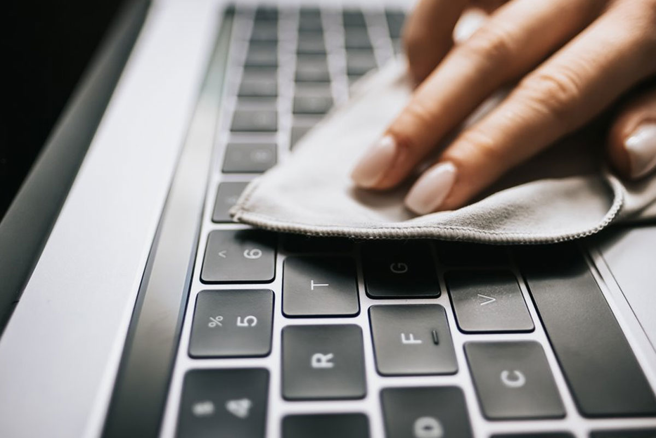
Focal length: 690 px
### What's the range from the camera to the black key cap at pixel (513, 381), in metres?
roughly 0.125 metres

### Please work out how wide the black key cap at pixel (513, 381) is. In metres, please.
roughly 0.016 metres

